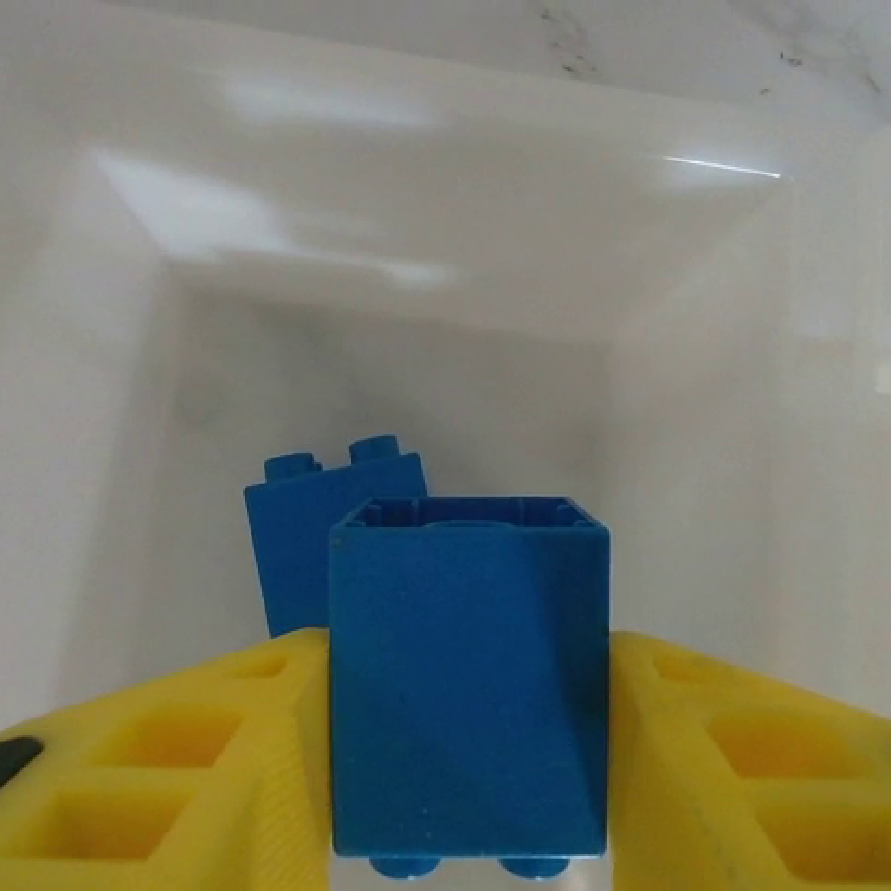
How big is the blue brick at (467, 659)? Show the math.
Actual size ≈ 5.0 cm
Opposite edges: (467, 498), (467, 856)
Size in the image = 856 - 498 = 358 px
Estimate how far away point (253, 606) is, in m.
0.155
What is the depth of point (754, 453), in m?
0.102
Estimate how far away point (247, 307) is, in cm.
16.3
